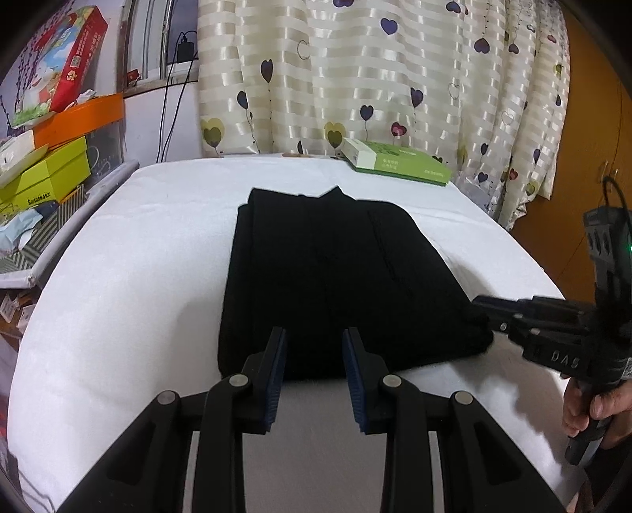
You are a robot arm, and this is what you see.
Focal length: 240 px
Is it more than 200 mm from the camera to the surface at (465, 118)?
Yes.
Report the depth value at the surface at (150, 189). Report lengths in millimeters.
Its depth is about 324 mm.
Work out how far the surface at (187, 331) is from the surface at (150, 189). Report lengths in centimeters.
Estimated: 30.1 cm.
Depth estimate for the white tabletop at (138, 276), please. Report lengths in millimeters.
191 mm, roughly.
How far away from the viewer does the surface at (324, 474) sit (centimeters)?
I'd estimate 10.4 cm.
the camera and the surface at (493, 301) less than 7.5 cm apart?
No.
